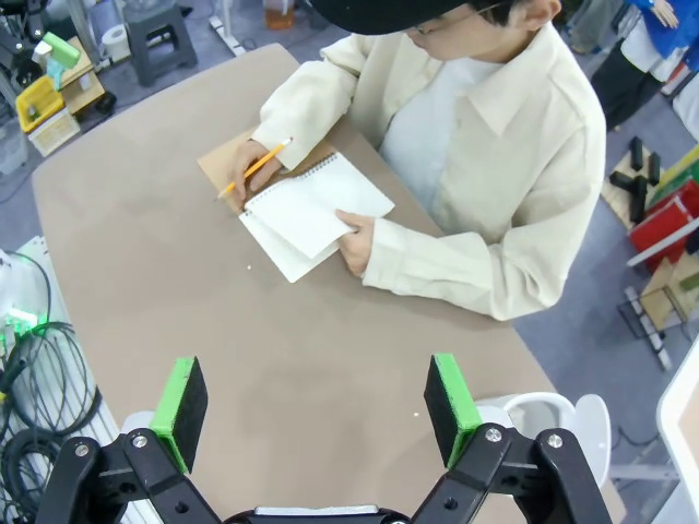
**Question:** Can you tell me whether point <244, 46> or point <240, 269> is closer to the camera? Return JSON.
**Answer:** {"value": "point <240, 269>"}

**Question:** Is point <268, 455> more in the foreground than point <182, 84>? Return JSON.
**Answer:** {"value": true}

**Question:** Is it the case that point <222, 453> is closer to the camera than point <317, 70>? Return JSON.
**Answer:** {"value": true}

**Question:** How far is point <268, 455> located from point <381, 489> in centimetres? Return JSON.
**Answer:** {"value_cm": 16.6}

**Question:** the depth at point <381, 489> in centimetres? Return JSON.
**Answer:** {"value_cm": 49.7}

**Question:** Length of the straight line joining point <244, 46> and point <240, 269> in centimetres? Return JSON.
**Answer:** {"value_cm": 180.7}

